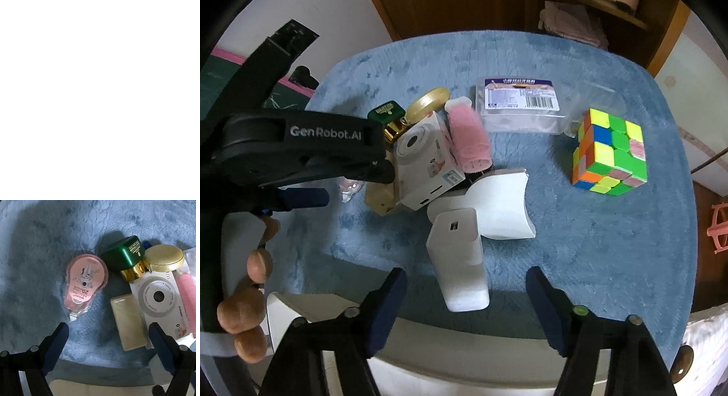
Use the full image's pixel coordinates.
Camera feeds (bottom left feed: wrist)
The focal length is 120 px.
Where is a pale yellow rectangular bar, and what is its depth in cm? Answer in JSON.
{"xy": [127, 321], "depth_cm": 11.6}
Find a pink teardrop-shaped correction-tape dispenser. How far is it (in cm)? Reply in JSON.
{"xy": [84, 282], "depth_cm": 12.5}
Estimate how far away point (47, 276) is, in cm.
13.3
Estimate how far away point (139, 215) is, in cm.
14.4
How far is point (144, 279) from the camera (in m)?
0.12
